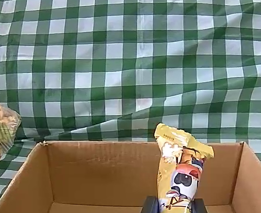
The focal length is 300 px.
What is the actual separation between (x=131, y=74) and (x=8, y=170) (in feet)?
1.025

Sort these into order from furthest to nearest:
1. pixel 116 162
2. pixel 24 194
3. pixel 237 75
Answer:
pixel 237 75, pixel 116 162, pixel 24 194

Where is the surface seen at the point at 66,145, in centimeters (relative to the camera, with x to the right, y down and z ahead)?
(-8.5, 4.9, 39.0)

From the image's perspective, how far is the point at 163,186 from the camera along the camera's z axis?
0.451 feet

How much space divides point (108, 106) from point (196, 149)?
456mm

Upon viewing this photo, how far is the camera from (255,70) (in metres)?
0.565

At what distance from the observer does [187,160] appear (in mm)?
142

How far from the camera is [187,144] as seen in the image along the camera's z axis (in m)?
0.149

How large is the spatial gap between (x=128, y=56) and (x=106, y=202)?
11.71 inches

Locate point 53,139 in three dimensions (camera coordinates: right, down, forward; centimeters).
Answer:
(-16.4, 6.5, 61.5)

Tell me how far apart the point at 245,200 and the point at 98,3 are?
47.2cm

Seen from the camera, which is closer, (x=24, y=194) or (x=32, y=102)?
(x=24, y=194)

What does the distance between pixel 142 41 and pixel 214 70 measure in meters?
0.157

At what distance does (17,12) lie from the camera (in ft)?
1.997

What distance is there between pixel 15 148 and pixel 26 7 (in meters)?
0.309

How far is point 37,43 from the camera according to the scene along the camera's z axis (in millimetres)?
599

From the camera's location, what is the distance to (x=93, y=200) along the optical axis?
418mm

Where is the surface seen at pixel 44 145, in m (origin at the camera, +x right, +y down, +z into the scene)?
(-0.117, 0.050, 0.388)

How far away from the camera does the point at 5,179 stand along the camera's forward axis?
0.527m

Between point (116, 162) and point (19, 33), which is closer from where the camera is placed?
point (116, 162)

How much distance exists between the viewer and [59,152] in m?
0.395

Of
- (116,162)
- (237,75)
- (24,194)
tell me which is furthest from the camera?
(237,75)
